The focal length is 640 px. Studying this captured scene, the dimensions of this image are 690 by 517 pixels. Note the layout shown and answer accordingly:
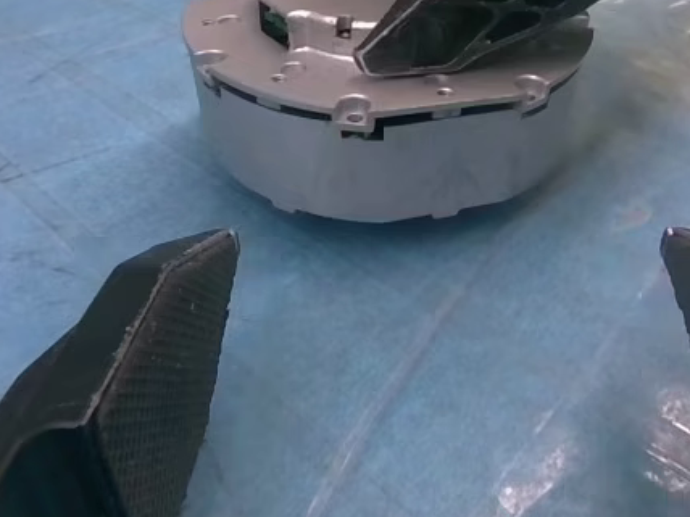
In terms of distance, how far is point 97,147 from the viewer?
0.173 m

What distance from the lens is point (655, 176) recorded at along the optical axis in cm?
15.5

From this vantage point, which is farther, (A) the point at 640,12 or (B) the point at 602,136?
(A) the point at 640,12

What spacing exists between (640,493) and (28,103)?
0.187 meters

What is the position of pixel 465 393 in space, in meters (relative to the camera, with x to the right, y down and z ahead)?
(0.021, 0.024, 0.113)

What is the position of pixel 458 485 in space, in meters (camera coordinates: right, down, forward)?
(0.018, 0.036, 0.101)

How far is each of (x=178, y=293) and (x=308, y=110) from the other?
0.149 ft

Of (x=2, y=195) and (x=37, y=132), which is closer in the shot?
(x=2, y=195)

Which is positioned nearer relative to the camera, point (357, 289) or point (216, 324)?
point (216, 324)

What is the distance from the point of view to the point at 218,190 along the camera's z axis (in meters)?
0.157

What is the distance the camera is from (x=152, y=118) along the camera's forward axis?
0.182 meters

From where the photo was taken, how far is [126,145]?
6.80 inches

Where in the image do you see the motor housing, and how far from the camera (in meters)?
(384,155), 0.116 meters

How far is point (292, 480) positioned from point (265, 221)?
63 millimetres

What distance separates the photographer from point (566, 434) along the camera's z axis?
0.107 m

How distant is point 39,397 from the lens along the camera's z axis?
0.063 meters

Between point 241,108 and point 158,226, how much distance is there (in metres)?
0.042

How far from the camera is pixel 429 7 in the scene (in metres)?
0.106
